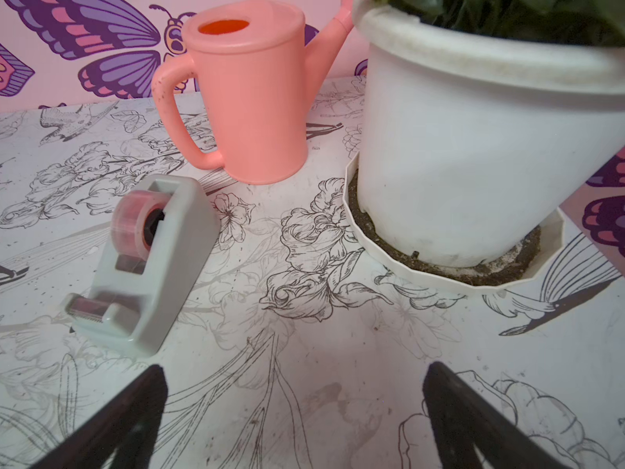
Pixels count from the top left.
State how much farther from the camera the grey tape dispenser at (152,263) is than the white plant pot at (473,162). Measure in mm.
34 mm
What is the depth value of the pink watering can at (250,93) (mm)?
200 mm
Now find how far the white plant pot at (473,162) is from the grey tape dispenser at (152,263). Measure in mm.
192 mm
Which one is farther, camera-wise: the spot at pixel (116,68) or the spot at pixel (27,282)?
the spot at pixel (116,68)
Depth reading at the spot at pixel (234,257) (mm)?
212 mm
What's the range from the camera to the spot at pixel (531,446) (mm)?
66 mm
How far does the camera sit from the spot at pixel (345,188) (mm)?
234 mm
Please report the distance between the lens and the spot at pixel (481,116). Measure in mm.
115 mm
